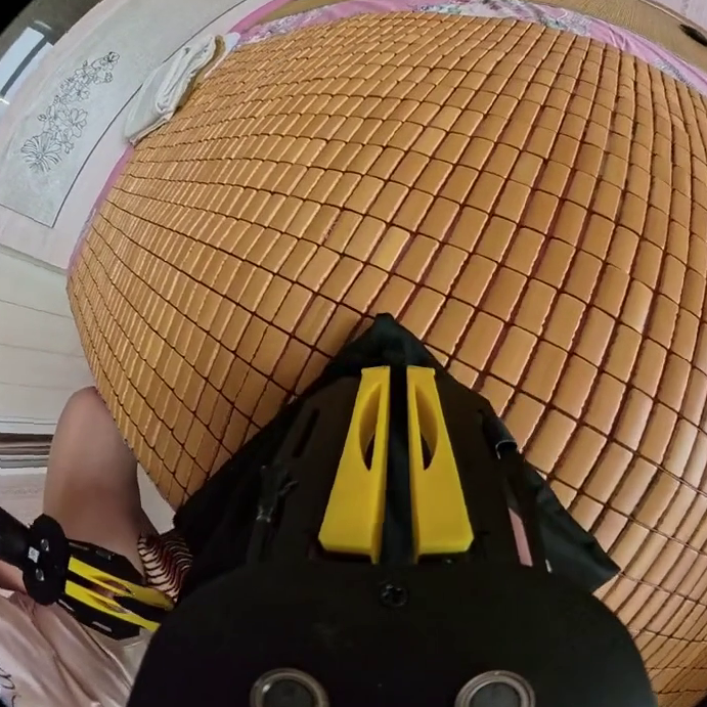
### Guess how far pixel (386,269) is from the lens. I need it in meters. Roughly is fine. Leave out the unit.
0.22

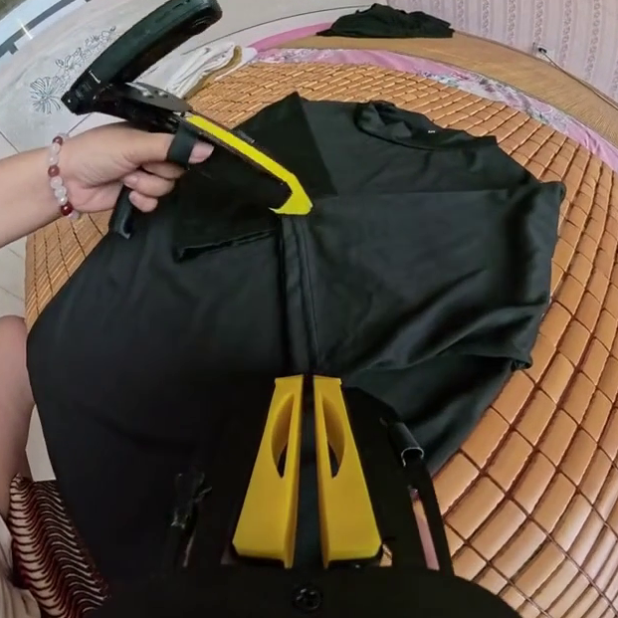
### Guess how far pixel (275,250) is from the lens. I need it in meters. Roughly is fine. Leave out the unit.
0.25

